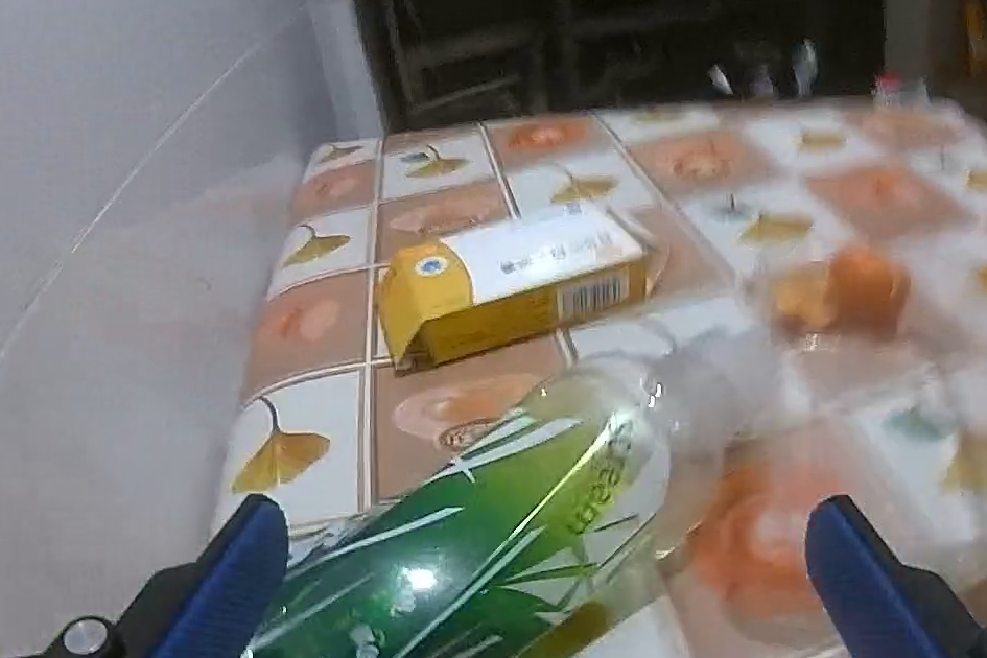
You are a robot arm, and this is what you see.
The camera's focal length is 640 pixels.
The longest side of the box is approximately 14 centimeters.
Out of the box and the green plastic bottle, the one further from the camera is the box.
